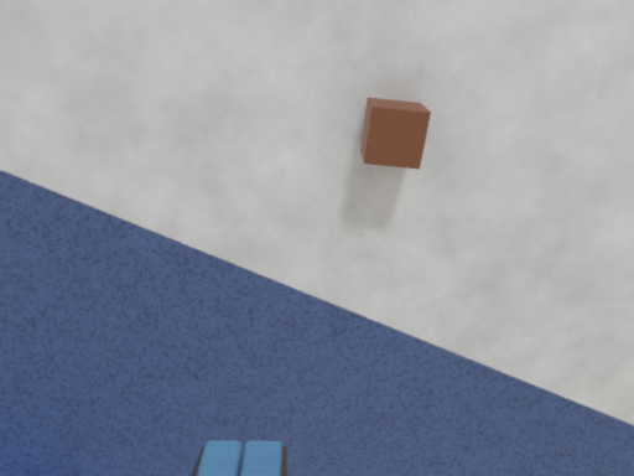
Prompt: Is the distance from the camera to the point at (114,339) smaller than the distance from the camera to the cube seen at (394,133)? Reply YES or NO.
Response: NO

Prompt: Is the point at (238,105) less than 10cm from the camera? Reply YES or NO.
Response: NO

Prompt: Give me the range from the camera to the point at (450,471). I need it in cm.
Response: 170.2cm

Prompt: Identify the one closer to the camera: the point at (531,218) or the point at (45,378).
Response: The point at (531,218)

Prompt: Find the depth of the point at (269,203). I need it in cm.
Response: 35.9cm

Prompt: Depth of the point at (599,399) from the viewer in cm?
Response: 43.6cm

